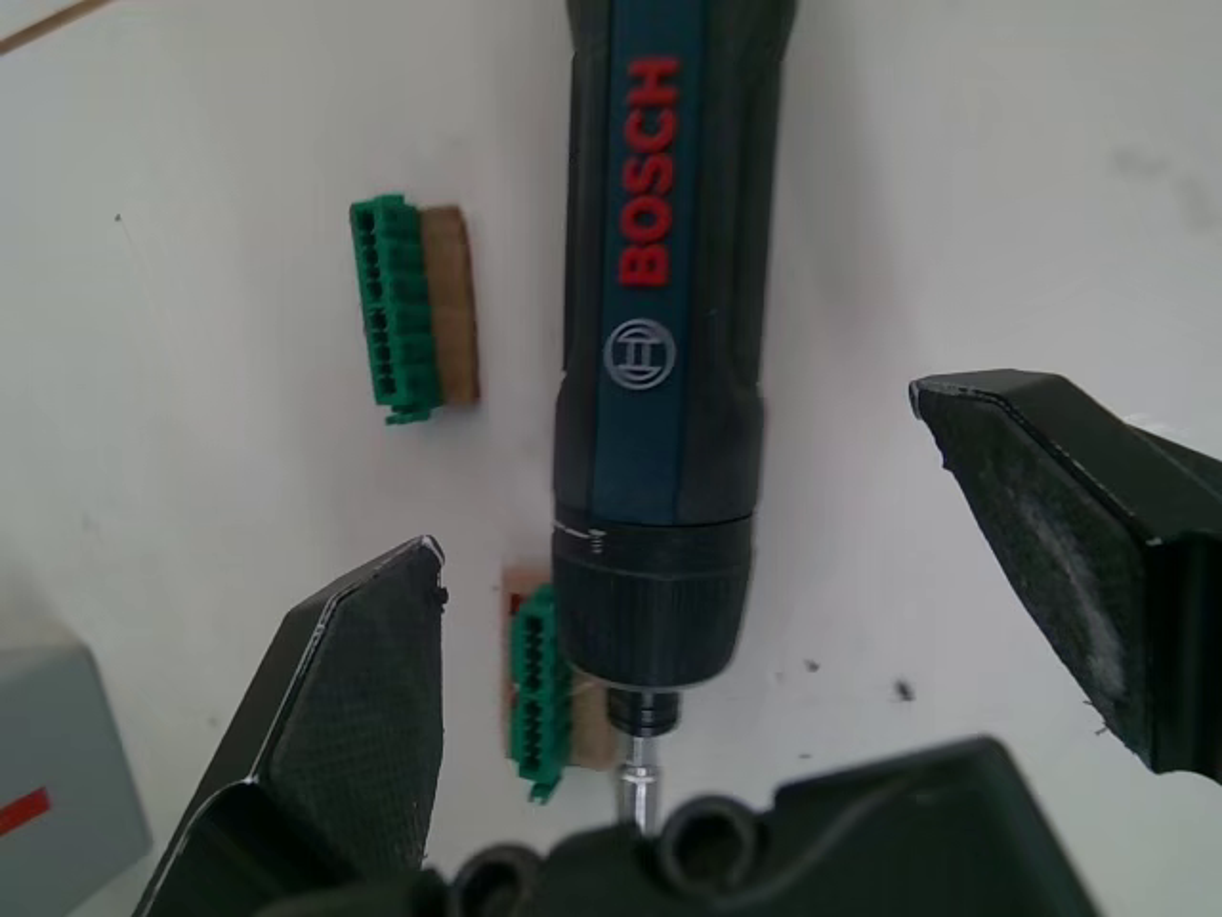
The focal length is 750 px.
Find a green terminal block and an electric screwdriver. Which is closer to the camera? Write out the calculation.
Green terminal block: at (392, 277), depth: about 13.9 cm
Electric screwdriver: at (676, 77), depth: about 10.8 cm
Comparison: 10.8 < 13.9
Answer: electric screwdriver
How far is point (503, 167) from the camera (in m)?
0.137
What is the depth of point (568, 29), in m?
0.129
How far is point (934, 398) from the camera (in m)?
0.098
